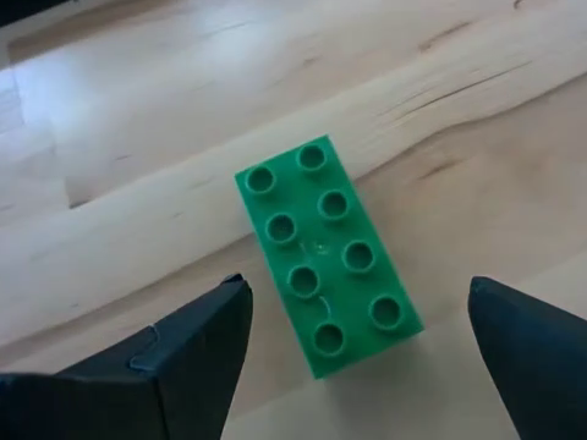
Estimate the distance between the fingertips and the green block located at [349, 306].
I'd put it at 0.8cm.
